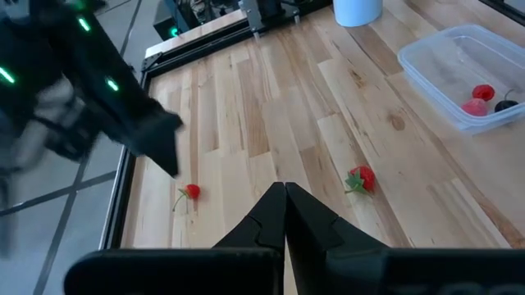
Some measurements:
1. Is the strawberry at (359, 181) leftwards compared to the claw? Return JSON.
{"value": false}
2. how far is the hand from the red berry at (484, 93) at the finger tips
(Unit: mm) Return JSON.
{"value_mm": 408}
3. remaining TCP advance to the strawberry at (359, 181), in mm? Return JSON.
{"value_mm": 212}
